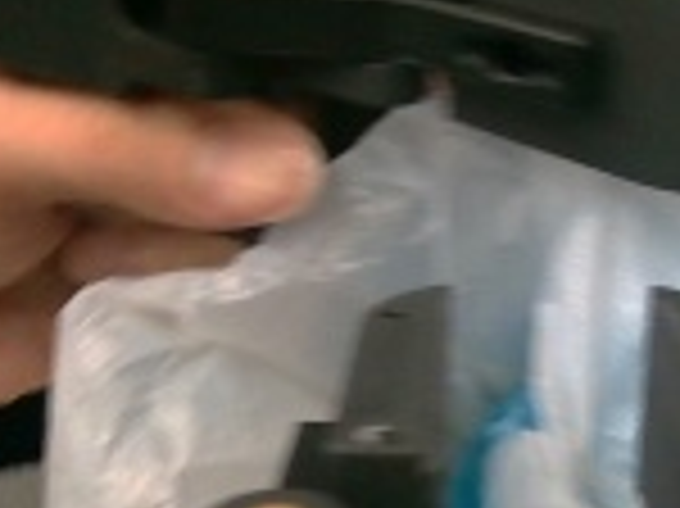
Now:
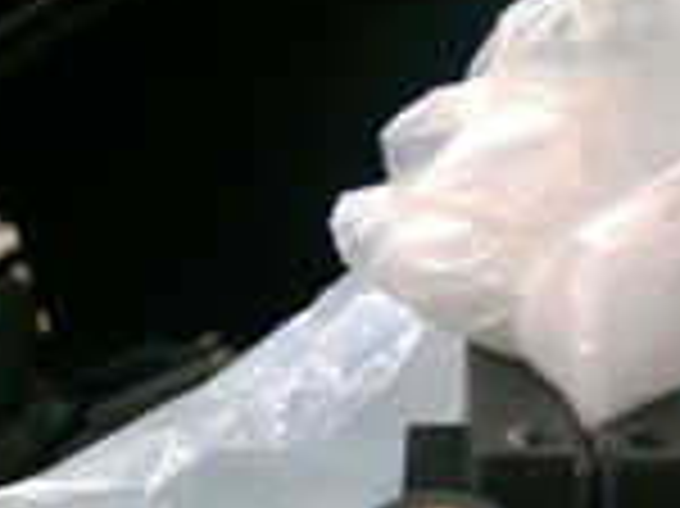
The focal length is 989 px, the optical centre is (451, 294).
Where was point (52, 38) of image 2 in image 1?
out of view
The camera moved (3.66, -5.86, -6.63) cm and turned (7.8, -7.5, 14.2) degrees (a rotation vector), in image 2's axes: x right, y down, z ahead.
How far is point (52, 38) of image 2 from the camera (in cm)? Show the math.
Match in image 1: out of view, so can't triangulate
Depth ~ 85.3 cm
